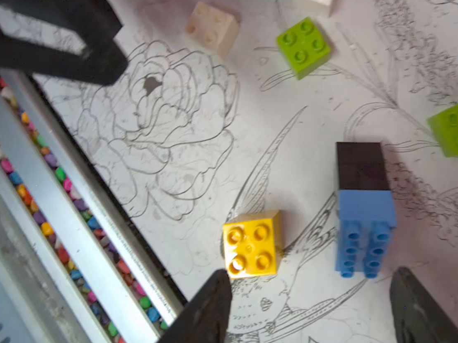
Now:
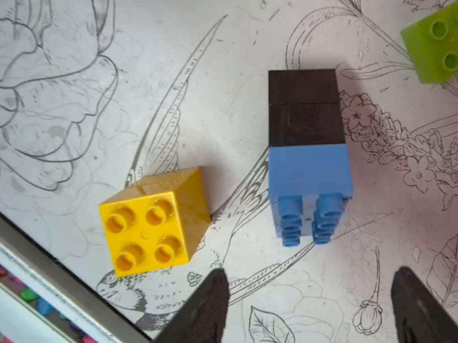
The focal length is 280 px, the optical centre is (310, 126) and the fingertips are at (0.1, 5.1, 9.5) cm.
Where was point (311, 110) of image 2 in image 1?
[365, 168]
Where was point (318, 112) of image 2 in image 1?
[370, 168]
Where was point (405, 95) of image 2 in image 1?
[433, 165]
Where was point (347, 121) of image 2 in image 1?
[389, 182]
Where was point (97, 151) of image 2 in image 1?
[211, 194]
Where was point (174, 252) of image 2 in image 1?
[267, 263]
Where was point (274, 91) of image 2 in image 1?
[340, 154]
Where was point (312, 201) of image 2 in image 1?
[368, 226]
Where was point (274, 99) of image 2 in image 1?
[340, 159]
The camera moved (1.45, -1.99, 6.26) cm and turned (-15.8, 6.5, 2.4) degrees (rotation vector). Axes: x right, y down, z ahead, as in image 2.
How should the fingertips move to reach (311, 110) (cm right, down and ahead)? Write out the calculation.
In image 1: (365, 168)
Lens distortion: small
Without the rotation = (365, 168) rotated by (15.8, -6.5, -2.4) degrees = (332, 89)
Disparity in x = 332 − 311 = 21 px
Pixels from centre = 332 − 310 = 22 px
Depth = (focal length × move right − pixels from centre × move ahead) ÷ disparity = (280 × 1.45 − 22 × 6.26) ÷ 21 = (406 − 137.72) ÷ 21 = 268.28 ÷ 21 = 12.8 cm
Right of the camera = (x − centre x) × depth ÷ focal length = (311 − 310) × 12.8 ÷ 280 = 0.0 cm
Down from the camera = (y − centre y) × depth ÷ focal length = (110 − 126) × 12.8 ÷ 280 = -0.7 cm
From the fingertips = (right, down, depth) − fingertips = (0.0, -0.7, 12.8) − (0.1, 5.1, 9.5) = (-0.1, -5.8, 3.3) cm
If I closed now, would that point be between the fingertips? no
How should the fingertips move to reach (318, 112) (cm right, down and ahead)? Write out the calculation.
In image 1: (370, 168)
Lens distortion: small, but non-square pixels can throw off triangulation
Depth by eye ≈ 12.2 cm
Right of the camera = (x − centre x) × depth ÷ focal length = (318 − 310) × 12.2 ÷ 280 = 0.3 cm
Down from the camera = (y − centre y) × depth ÷ focal length = (112 − 126) × 12.2 ÷ 280 = -0.6 cm
From the fingertips = (right, down, depth) − fingertips = (0.3, -0.6, 12.2) − (0.1, 5.1, 9.5) = (0.2, -5.7, 2.7) cm
If I closed now, would that point be between the fingertips? no
